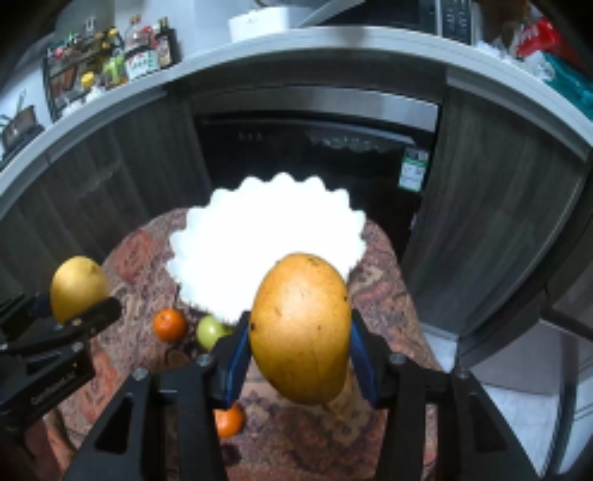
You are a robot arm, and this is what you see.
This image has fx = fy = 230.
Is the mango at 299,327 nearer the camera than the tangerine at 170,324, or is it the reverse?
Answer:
the mango
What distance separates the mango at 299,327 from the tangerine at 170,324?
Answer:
0.245 meters
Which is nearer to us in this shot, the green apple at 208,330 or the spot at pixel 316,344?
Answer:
the spot at pixel 316,344
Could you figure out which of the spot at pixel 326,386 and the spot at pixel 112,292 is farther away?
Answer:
the spot at pixel 112,292
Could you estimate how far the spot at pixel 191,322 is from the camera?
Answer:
0.292 meters
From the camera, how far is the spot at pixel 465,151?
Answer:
0.279 meters
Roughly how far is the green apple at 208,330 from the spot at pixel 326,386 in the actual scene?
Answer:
0.193 meters
